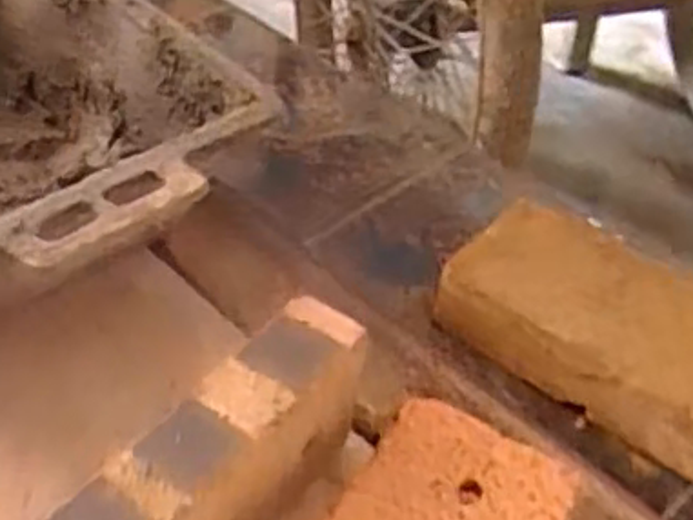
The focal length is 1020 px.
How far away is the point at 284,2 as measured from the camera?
2.043 m

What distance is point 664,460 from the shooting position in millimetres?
668

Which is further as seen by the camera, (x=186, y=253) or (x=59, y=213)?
(x=186, y=253)

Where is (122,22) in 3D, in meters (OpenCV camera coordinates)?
(-0.178, -0.190, 0.796)

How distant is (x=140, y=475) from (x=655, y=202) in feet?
5.063

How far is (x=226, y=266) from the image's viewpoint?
0.795 meters

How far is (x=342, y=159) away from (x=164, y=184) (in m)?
0.269

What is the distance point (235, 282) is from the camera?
0.791 metres

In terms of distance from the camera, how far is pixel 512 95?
46.79 inches

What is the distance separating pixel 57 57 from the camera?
0.864 meters

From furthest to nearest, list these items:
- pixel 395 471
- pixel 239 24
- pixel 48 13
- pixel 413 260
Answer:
pixel 239 24 > pixel 48 13 > pixel 413 260 > pixel 395 471

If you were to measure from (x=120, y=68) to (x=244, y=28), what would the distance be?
0.743 feet

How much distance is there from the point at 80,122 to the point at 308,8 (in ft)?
2.904

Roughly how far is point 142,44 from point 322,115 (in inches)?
7.73

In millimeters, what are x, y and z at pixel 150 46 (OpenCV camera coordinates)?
(-153, -167, 783)

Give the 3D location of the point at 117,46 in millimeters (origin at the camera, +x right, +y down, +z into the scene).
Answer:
(-185, -173, 807)

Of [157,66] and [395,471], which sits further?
[157,66]

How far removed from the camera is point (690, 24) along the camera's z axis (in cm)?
202.0

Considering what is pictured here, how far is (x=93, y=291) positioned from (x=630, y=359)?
0.391 m

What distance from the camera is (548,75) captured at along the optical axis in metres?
2.074

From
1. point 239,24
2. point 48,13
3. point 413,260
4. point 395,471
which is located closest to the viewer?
point 395,471

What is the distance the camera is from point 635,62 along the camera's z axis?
2128 mm
